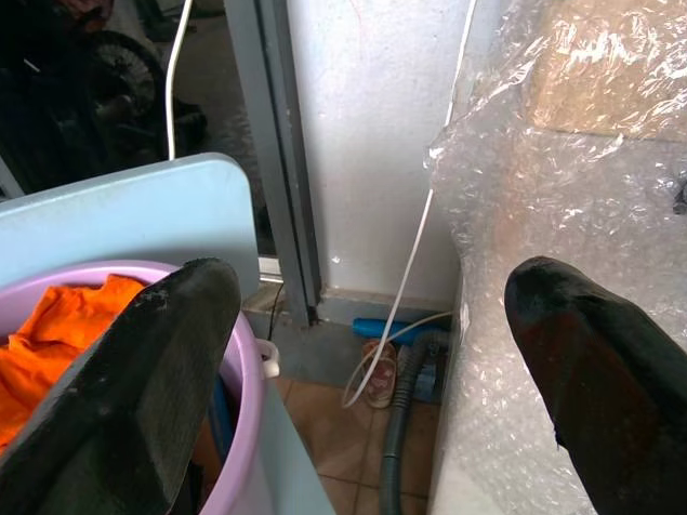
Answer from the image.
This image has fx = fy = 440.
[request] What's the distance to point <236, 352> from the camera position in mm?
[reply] 341
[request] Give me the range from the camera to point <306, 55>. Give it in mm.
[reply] 755
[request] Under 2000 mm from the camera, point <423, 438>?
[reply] Yes.
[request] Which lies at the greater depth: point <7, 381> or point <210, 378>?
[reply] point <7, 381>
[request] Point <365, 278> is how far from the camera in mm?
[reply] 1040
